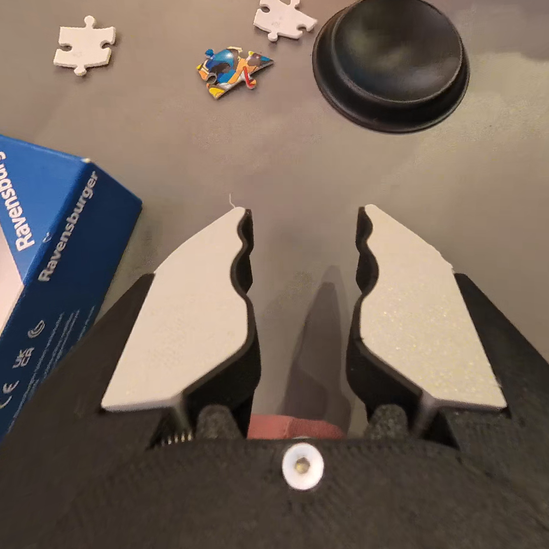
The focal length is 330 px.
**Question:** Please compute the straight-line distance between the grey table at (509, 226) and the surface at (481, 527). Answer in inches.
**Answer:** They're about 6.3 inches apart.

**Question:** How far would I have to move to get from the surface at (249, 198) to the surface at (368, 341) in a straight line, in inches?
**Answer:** I get 4.6 inches.

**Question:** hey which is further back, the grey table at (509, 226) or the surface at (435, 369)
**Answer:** The grey table at (509, 226), it's more distant.

